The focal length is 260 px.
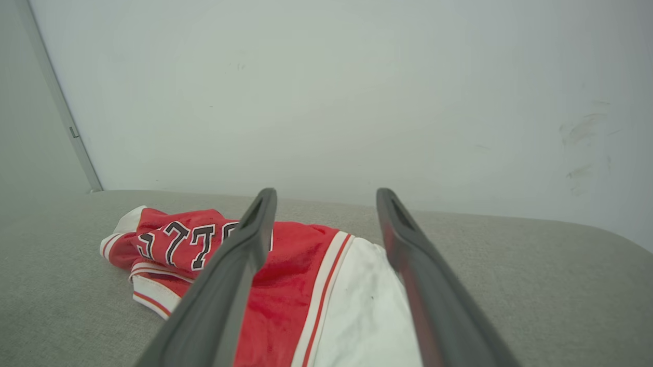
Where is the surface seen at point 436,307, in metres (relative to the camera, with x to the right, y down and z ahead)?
(0.028, 0.031, 0.063)

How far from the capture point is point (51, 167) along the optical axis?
2.399 ft

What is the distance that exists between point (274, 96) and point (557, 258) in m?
0.595

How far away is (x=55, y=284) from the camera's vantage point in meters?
0.286

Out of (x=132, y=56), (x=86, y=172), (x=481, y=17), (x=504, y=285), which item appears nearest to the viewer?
(x=504, y=285)

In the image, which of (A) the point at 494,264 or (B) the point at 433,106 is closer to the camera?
(A) the point at 494,264

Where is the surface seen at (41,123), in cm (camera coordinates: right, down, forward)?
(-85.5, -18.1, 69.8)

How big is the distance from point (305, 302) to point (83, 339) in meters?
0.216

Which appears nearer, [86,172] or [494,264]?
[494,264]

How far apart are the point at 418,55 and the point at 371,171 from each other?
267 mm

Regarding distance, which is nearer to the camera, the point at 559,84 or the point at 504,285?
the point at 504,285

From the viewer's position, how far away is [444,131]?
21.60 inches

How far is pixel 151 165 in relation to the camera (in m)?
0.776

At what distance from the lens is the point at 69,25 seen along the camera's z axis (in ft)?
2.139

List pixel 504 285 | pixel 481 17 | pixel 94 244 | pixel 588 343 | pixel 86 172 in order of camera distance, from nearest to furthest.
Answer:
pixel 588 343
pixel 504 285
pixel 94 244
pixel 481 17
pixel 86 172

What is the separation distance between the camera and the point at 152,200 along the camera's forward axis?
0.509 meters

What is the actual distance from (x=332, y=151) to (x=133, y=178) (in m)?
0.692

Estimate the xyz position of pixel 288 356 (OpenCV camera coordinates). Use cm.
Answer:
(-3.1, 13.9, 20.1)

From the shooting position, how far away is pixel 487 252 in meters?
0.327

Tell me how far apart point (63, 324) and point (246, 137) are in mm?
505

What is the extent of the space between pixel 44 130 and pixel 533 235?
122.7 centimetres

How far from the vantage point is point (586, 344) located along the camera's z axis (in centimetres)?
20.8

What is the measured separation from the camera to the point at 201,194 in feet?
1.744
